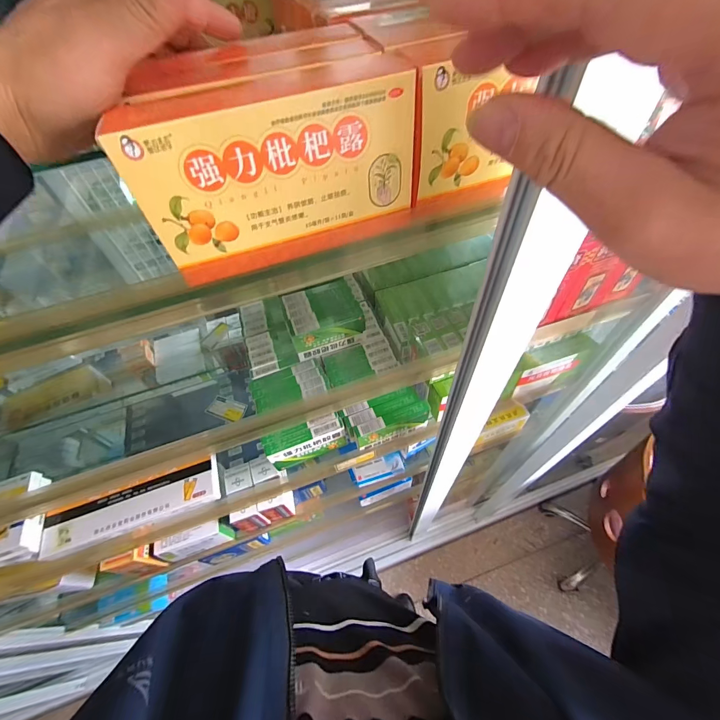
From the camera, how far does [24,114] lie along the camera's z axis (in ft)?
0.544

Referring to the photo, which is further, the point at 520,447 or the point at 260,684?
the point at 520,447

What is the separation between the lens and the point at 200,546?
0.641 metres

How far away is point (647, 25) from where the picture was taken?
73 millimetres

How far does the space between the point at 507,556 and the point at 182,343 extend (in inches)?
54.23

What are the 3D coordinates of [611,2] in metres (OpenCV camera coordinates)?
(0.055, -0.078, 0.074)

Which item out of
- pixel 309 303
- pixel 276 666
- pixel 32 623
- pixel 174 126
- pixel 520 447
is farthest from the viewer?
pixel 520 447

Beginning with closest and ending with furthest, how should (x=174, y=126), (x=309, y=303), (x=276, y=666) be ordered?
(x=174, y=126) < (x=276, y=666) < (x=309, y=303)

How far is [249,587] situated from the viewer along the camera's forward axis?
0.238m

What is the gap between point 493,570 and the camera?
127.9 centimetres

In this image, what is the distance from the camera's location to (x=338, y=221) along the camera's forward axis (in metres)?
0.225

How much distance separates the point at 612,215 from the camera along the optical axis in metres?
0.103

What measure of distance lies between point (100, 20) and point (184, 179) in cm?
6.8

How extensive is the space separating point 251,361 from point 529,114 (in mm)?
568

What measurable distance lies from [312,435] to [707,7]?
1.680 ft

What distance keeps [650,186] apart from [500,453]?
1.021 metres

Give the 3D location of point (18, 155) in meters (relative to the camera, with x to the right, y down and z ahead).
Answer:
(-0.176, -0.106, 0.176)

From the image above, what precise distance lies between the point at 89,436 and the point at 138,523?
2.266 ft

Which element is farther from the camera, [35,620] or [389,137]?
[35,620]

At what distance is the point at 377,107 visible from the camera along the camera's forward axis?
183 mm

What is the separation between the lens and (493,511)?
120.9cm

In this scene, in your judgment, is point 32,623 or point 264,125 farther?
point 32,623

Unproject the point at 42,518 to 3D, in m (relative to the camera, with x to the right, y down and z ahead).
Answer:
(-0.476, 0.236, 0.508)
